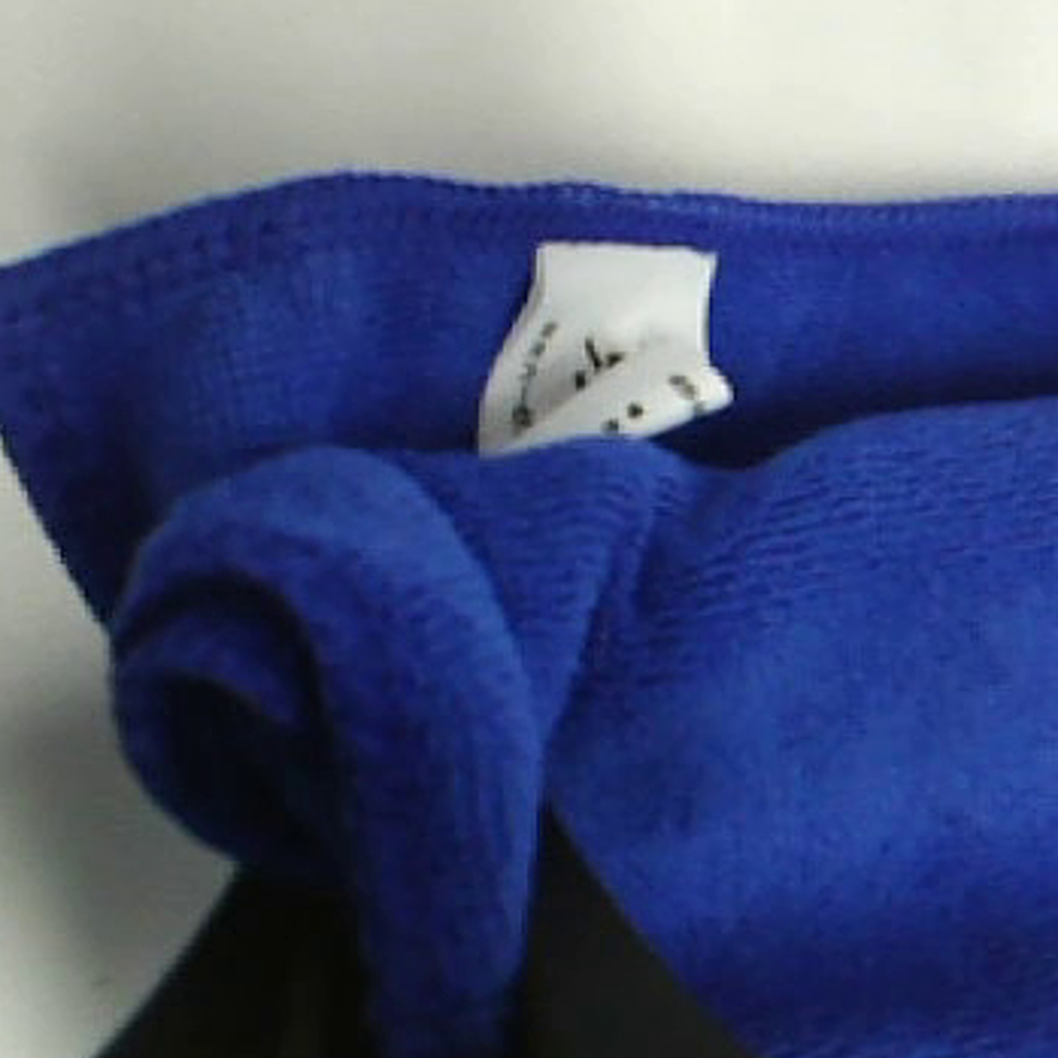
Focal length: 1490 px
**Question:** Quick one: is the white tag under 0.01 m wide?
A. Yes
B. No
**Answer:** B

